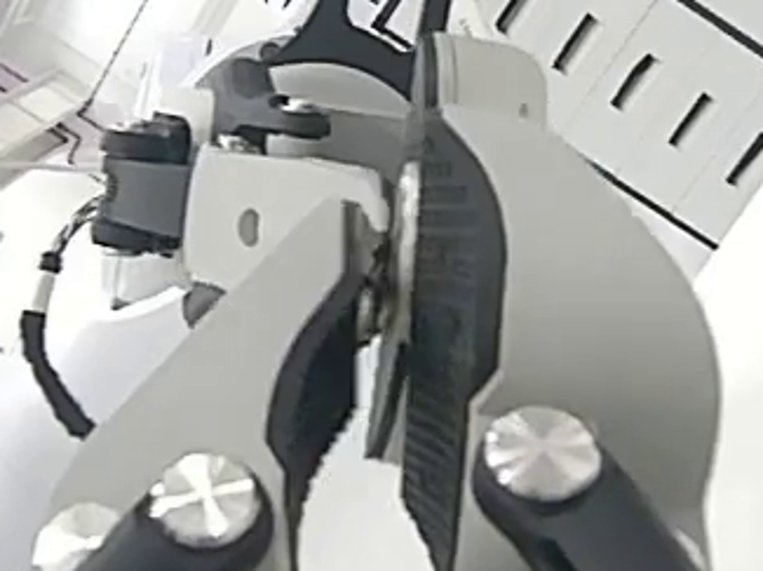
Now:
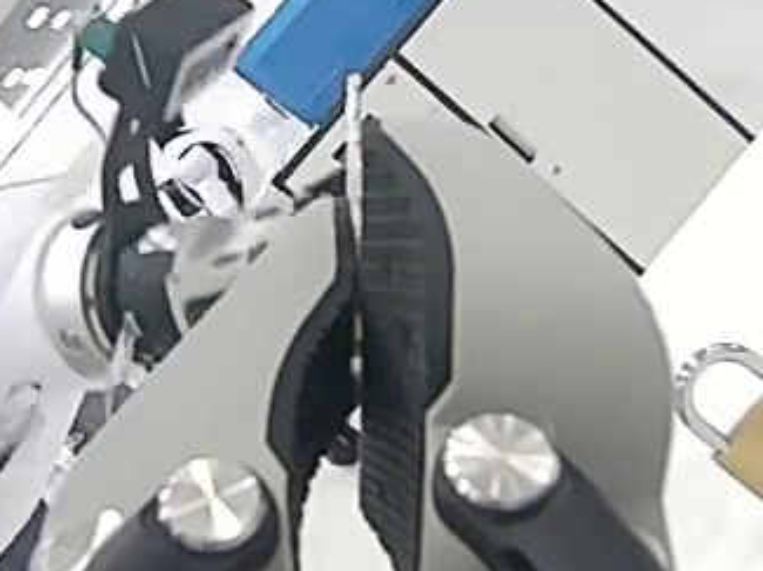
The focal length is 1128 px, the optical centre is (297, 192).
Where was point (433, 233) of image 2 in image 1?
moved
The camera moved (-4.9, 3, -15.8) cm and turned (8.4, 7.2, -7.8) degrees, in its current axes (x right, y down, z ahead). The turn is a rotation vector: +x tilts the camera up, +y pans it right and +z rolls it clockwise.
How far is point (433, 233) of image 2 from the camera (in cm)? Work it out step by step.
In image 1: it moved, so can't triangulate
Depth ≈ 10.9 cm
